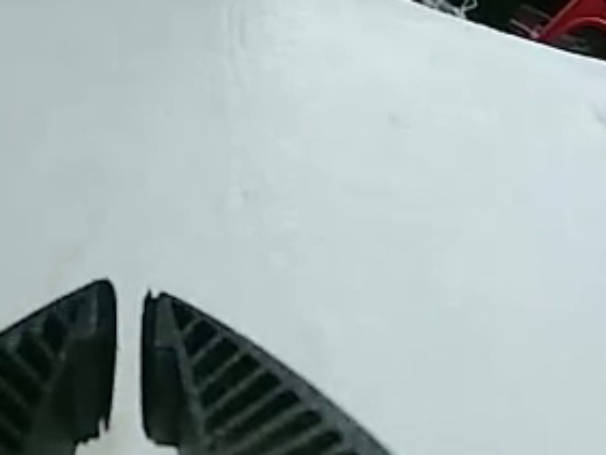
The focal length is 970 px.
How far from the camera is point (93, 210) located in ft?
0.950

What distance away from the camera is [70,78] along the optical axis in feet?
1.081

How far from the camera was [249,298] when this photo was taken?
0.957ft

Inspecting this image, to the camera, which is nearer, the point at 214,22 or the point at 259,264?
the point at 259,264

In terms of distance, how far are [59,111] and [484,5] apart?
192.3 cm

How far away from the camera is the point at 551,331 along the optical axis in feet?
1.126

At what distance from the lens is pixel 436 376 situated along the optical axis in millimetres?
304

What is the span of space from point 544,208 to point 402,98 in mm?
71

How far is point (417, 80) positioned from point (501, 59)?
0.066m

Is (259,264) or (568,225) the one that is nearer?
(259,264)

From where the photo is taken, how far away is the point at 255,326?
28.5cm

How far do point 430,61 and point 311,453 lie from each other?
358 mm

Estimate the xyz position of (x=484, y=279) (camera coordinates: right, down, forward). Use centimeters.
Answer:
(6.2, 1.7, 34.8)

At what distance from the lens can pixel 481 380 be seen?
310 mm

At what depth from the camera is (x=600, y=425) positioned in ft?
1.050

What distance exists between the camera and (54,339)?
0.423ft

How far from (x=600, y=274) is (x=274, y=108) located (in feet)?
0.443

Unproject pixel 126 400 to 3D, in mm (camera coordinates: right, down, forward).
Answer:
(-45, 44, 246)

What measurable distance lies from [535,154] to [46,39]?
0.210m

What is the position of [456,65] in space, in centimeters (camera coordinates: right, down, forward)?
(6.9, -7.4, 45.1)
